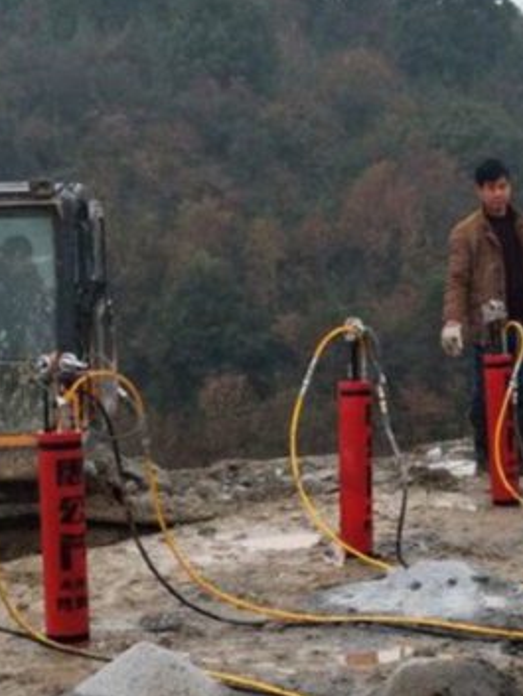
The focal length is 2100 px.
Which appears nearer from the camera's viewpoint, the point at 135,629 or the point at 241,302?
the point at 135,629

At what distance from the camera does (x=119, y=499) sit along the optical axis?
39.8ft

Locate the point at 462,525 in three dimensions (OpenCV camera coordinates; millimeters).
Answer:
(1018, 898, 10559)

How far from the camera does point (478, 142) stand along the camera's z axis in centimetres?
4874

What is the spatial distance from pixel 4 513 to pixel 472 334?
2.84m

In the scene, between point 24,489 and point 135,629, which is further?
point 24,489

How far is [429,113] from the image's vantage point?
50.4 metres

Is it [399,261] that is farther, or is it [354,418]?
[399,261]

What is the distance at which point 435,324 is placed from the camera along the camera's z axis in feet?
128

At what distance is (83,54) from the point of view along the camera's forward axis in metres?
52.7

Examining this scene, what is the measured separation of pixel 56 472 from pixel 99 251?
4.86 meters

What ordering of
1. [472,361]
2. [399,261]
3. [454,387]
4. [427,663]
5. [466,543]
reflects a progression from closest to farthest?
[427,663]
[466,543]
[472,361]
[454,387]
[399,261]

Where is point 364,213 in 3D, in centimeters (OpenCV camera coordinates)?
(221, -288, 4521)

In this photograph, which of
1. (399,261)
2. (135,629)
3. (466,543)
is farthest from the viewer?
(399,261)

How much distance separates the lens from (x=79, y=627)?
26.3ft

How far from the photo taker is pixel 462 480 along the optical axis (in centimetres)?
1222

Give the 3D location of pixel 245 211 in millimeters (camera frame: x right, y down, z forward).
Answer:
(-340, -2994, 46534)

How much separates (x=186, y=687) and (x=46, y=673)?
33.7 inches

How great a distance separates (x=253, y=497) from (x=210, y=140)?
37344 millimetres

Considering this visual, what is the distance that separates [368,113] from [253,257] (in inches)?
361

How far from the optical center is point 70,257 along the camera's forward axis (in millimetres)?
12130

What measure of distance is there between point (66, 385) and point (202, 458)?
25.6m

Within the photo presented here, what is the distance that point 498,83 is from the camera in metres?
54.8
